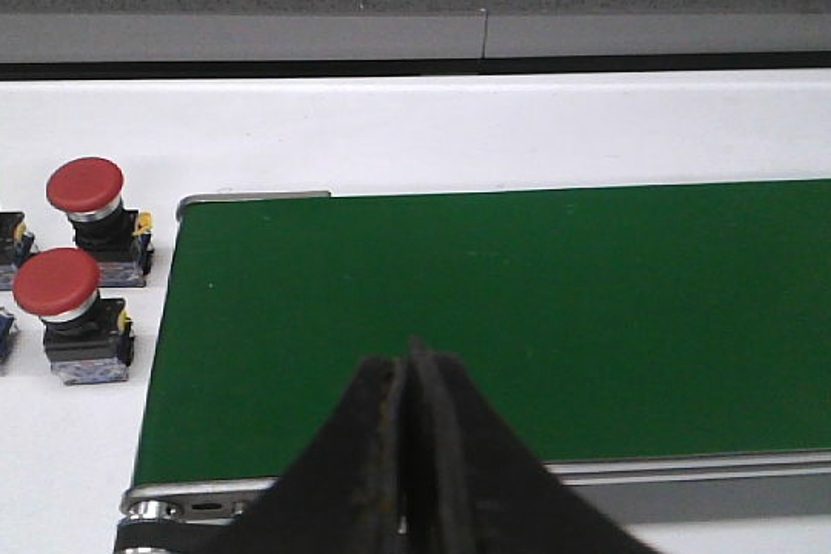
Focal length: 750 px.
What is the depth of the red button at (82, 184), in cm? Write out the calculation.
Physical span: about 3.7 cm
Edge pixels: (48, 184), (122, 184)
Span in the image = 122 - 48 = 74 px
Depth = focal length * physical span / span in the image = 750 * 3.7 / 74 = 37.5 cm
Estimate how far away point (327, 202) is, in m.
0.393
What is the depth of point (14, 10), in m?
0.522
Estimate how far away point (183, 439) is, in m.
0.307
